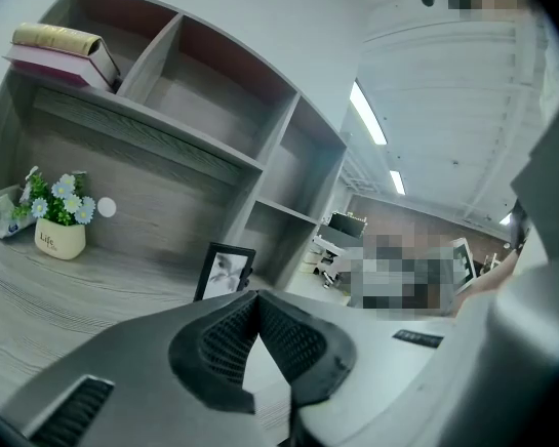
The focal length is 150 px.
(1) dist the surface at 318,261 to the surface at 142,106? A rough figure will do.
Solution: 139 inches
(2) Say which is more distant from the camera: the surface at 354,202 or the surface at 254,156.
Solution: the surface at 354,202
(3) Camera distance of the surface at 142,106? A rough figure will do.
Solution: 6 inches
